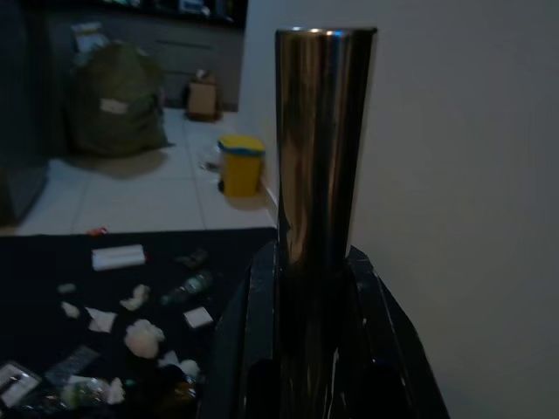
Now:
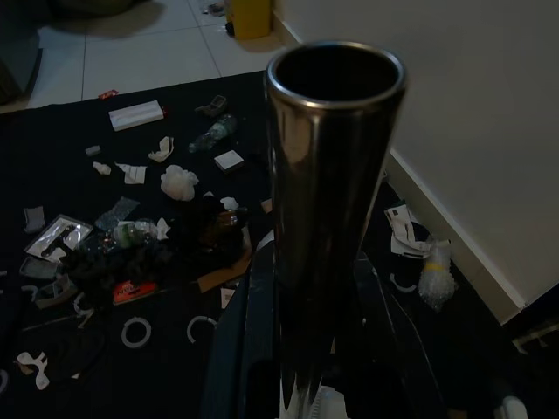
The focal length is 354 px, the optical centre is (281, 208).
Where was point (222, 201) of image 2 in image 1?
[182, 366]
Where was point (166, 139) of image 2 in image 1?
[141, 286]
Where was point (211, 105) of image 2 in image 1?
[192, 257]
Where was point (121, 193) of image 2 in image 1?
[83, 341]
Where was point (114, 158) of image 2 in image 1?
[86, 300]
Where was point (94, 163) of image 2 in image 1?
[64, 303]
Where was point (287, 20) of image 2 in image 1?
[271, 187]
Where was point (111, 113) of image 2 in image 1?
[94, 252]
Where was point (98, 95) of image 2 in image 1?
[87, 231]
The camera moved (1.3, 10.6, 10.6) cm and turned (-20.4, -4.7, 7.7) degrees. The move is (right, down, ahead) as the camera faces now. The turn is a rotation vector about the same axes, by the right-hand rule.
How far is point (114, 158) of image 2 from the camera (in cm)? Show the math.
Match in image 1: (86, 300)
Lens distortion: small
Corrected for the turn = (86, 300) rotated by (20.4, 4.7, -7.7) degrees = (134, 193)
Parallax in y = 193 - 158 = 35 px
Pixels from centre = 193 - 208 = -15 px
Depth = (focal length * move down - pixels from centre * move ahead) / parallax = (354 * 10.6 - (-15) * 10.6) / 35 = (3752.4 - (-159)) / 35 = 3911.4 / 35 = 111.8 cm
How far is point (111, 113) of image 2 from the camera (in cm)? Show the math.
Match in image 1: (94, 252)
Lens distortion: small
Corrected for the turn = (94, 252) rotated by (20.4, 4.7, -7.7) degrees = (127, 148)
Parallax in y = 148 - 113 = 35 px
Pixels from centre = 148 - 208 = -60 px
Depth = (focal length * move down - pixels from centre * move ahead) / parallax = (354 * 10.6 - (-60) * 10.6) / 35 = (3752.4 - (-636)) / 35 = 4388.4 / 35 = 125.4 cm
